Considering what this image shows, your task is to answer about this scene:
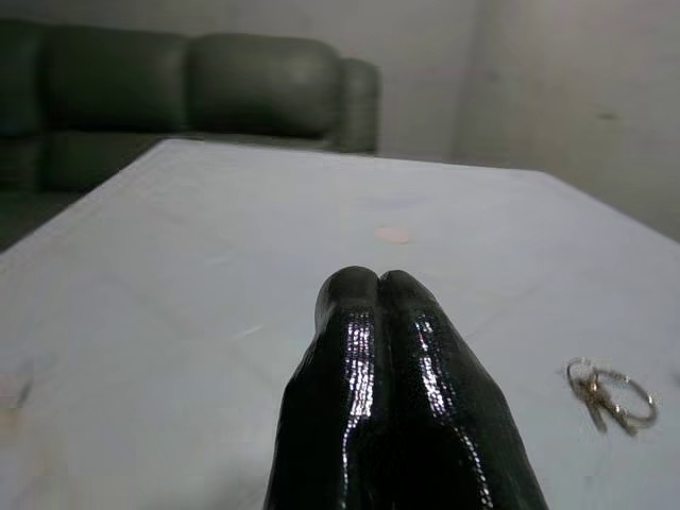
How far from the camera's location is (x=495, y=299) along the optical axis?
1.278 ft

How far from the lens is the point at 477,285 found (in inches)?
16.11

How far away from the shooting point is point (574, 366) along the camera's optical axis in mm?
308

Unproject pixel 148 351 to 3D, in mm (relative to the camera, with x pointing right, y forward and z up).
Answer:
(-130, 284, -64)

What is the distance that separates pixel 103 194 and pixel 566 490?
55.7cm

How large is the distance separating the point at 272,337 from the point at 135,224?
247 mm

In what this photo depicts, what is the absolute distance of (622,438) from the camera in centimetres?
25.3

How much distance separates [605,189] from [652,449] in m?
0.778

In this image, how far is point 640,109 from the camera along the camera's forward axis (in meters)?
0.836

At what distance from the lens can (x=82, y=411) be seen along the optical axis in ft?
0.772

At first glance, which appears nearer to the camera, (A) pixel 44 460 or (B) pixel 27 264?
(A) pixel 44 460

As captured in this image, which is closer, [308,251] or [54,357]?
[54,357]

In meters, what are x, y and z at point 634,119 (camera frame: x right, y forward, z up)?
(0.573, 0.844, 0.267)

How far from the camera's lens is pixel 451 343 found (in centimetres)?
6.9

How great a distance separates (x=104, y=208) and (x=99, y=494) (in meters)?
0.375

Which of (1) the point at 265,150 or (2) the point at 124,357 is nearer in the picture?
(2) the point at 124,357

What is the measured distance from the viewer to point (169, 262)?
39.2cm

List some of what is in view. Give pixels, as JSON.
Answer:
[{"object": "key ring", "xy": [611, 391]}]
